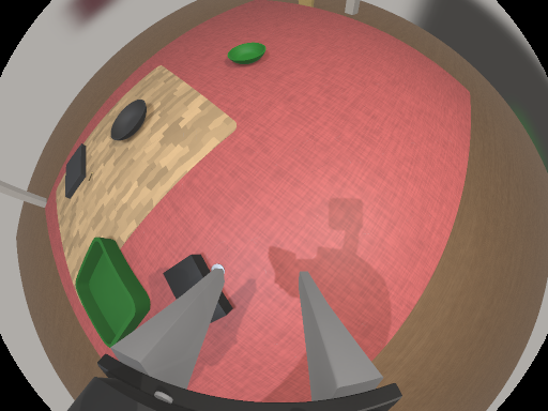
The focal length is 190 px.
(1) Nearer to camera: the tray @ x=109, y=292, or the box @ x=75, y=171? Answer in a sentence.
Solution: Depth-wise, of the tray @ x=109, y=292 and the box @ x=75, y=171, the nearer is the tray.
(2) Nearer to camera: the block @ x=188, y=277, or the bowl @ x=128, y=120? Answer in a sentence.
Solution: Depth-wise, of the block @ x=188, y=277 and the bowl @ x=128, y=120, the nearer is the block.
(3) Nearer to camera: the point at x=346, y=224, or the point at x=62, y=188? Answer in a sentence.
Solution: Depth-wise, of the point at x=346, y=224 and the point at x=62, y=188, the nearer is the point at x=346, y=224.
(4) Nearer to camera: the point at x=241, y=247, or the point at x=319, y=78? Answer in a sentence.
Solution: Depth-wise, of the point at x=241, y=247 and the point at x=319, y=78, the nearer is the point at x=241, y=247.
